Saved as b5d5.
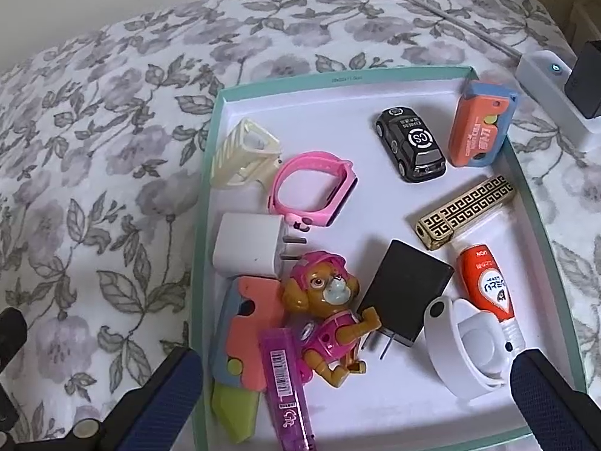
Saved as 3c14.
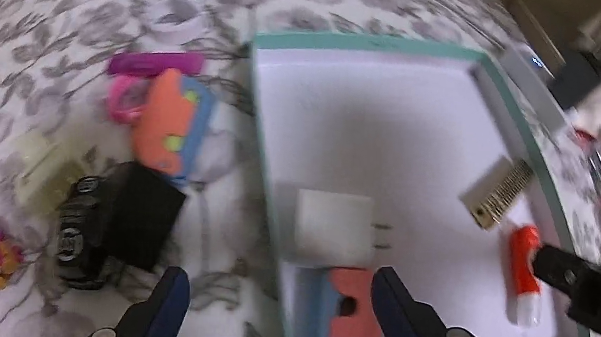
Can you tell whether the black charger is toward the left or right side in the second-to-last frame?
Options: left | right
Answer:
right
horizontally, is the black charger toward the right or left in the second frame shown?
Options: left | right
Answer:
left
